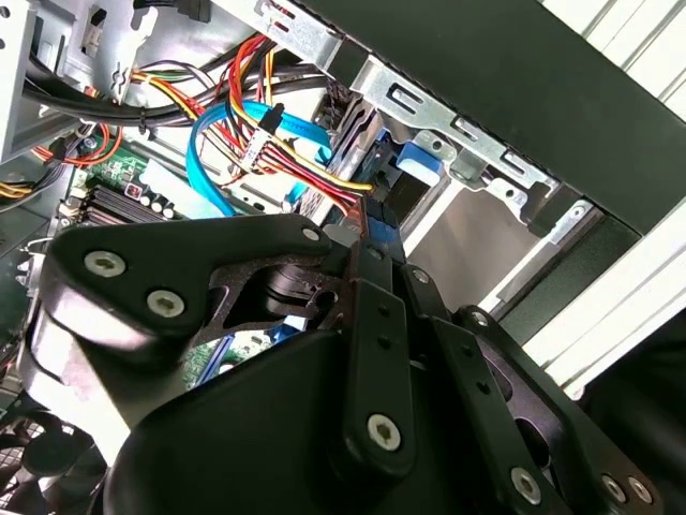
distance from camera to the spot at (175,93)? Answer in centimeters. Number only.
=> 22.8
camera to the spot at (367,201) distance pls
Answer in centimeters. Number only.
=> 15.3
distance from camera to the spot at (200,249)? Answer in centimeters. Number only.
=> 8.7
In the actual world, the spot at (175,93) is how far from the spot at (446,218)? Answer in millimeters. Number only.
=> 191
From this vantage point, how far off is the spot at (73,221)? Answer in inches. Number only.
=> 12.7
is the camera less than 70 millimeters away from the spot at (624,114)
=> no
